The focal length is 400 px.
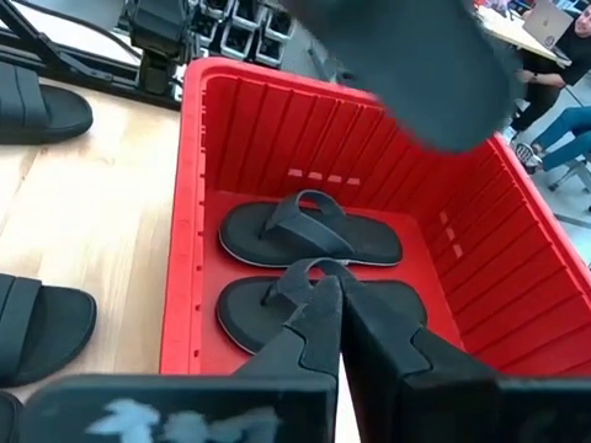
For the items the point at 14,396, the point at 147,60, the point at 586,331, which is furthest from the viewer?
the point at 147,60

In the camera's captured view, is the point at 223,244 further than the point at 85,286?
Yes

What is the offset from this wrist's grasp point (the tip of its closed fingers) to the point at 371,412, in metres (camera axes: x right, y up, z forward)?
(0.003, -0.017, -0.034)

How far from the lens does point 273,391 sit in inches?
1.36

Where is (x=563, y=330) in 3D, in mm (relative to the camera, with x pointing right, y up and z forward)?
(292, -119, 425)

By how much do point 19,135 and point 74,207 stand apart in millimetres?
122

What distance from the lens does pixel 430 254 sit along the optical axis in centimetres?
65.7

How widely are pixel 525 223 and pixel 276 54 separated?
83.01 inches

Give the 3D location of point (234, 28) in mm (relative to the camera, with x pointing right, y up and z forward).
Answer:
(-338, 1071, 2210)

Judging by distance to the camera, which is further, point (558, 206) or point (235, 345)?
point (558, 206)

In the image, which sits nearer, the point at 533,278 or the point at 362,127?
the point at 533,278

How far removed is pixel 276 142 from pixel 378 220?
21.9cm

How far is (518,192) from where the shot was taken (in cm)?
50.3

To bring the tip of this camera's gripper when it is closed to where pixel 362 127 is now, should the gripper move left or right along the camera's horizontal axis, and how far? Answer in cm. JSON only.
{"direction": "right", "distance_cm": 8.0}

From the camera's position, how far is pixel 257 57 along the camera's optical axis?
2245 millimetres

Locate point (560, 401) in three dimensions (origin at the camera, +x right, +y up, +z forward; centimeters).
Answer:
(2.3, -1.6, 3.4)

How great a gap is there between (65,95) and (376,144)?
450 mm

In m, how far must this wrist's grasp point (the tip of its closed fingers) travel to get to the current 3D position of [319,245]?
0.427

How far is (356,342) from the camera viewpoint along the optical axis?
0.272ft

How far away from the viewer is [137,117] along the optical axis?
0.641 metres

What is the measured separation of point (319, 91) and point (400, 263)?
29.6 centimetres

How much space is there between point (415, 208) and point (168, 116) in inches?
17.67

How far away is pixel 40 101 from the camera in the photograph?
0.516 m

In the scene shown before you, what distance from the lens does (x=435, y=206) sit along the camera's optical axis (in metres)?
0.654

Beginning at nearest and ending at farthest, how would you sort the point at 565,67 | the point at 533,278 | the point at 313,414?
the point at 313,414 → the point at 533,278 → the point at 565,67

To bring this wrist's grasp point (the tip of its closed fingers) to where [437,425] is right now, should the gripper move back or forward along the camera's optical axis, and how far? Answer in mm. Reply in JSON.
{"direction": "back", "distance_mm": 62}

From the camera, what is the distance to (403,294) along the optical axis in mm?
558
